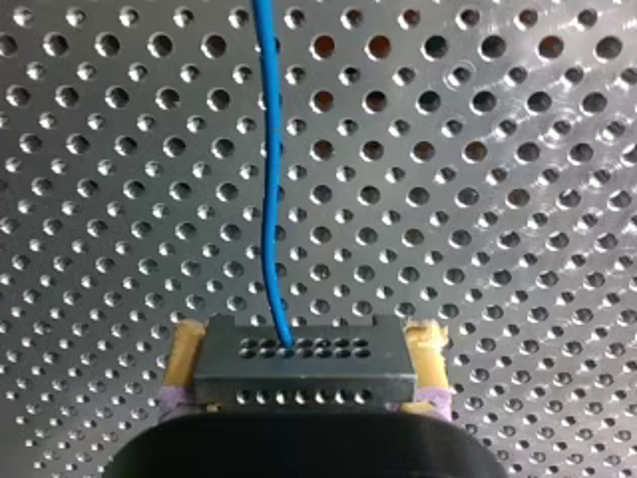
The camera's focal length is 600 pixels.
Roughly how far is the black connector @ (303, 379) from the spot at pixel (98, 285) in the actual scene? Roughly is fine.
=> 20 centimetres.
Roughly how far is the spot at pixel (46, 391) from the spot at pixel (164, 100) in the actual scene? Roughly is fine.
=> 19 centimetres.
Roughly how far is the spot at pixel (98, 234) from the spot at pixel (150, 48) in the actual scene? Roughly is fine.
=> 9 centimetres.
Roughly how far is the spot at pixel (94, 333) from the spot at pixel (148, 333) in the actual scene? Roughly is fine.
=> 3 centimetres.
